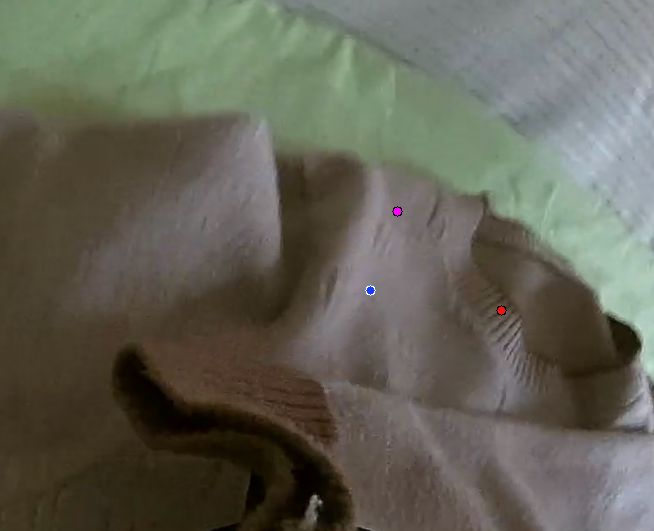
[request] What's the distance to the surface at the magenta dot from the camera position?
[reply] 23.1 cm.
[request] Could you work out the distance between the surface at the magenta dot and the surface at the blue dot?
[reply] 4.6 cm.
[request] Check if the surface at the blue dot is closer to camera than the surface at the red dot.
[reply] Yes.
